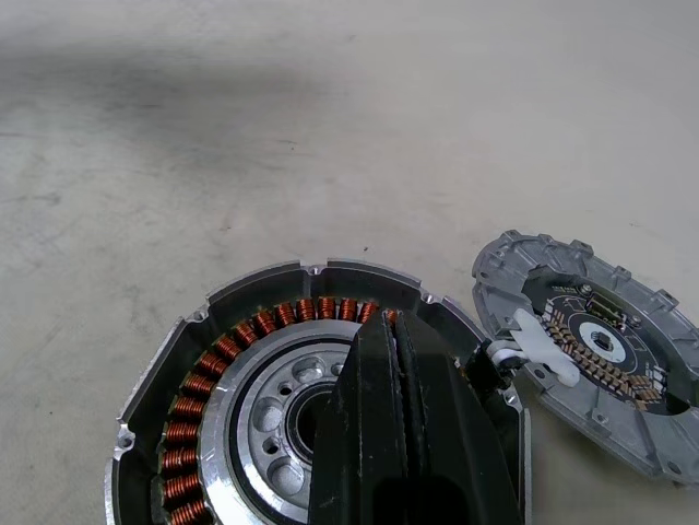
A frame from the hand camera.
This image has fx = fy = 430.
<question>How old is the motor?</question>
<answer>The photo doesn't show how old the motor is.</answer>
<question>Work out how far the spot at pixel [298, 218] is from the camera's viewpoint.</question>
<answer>17.2 cm.</answer>
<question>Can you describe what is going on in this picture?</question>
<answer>An open round motor housing with a ring of coils sits on a pale, slightly marked surface, with black gripper jaws in front of it. To the right is a grey round cover with a circuit board inside it. A white piece and a black connector lie between the two parts.</answer>
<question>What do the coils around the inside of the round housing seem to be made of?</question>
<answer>Copper wire</answer>
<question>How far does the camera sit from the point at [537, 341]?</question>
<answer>10.6 cm.</answer>
